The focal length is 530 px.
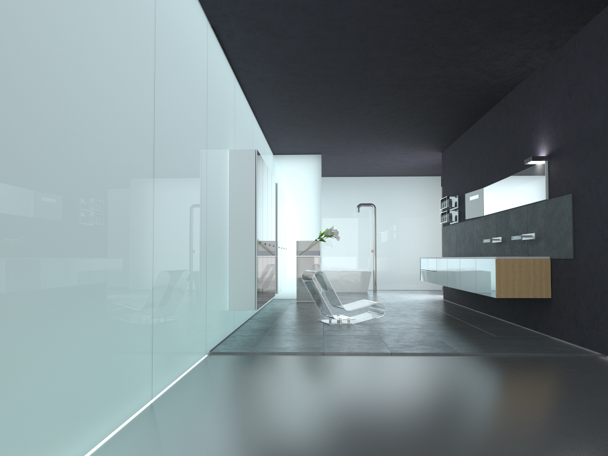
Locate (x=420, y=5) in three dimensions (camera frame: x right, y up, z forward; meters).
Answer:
(1.26, 2.52, 5.67)

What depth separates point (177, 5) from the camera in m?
4.75

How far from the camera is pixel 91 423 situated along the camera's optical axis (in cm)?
296

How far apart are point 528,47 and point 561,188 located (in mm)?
1871

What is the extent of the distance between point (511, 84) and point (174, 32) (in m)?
5.69

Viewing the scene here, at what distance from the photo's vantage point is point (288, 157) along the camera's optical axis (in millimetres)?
13774

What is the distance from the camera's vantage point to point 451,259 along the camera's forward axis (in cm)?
957

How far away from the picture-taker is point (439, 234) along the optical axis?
17.4m

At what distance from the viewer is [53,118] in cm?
255

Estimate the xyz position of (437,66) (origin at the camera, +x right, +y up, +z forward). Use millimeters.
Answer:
(1899, 2457, 7466)

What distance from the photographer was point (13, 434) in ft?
7.28

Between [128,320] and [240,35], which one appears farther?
[240,35]

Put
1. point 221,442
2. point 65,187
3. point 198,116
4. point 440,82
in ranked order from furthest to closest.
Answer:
1. point 440,82
2. point 198,116
3. point 221,442
4. point 65,187

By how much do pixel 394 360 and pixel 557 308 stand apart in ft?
9.00

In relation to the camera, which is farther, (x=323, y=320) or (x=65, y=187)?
(x=323, y=320)

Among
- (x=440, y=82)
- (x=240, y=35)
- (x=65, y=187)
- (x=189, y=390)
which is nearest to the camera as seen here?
(x=65, y=187)

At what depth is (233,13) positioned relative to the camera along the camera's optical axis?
584 centimetres

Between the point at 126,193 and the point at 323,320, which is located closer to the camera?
the point at 126,193

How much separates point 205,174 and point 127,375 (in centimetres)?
287

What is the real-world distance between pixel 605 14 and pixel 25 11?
19.1ft

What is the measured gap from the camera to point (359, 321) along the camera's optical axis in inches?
339

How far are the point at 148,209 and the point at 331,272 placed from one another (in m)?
12.6

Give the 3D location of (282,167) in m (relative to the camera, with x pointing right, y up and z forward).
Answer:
(-0.55, 1.89, 13.77)
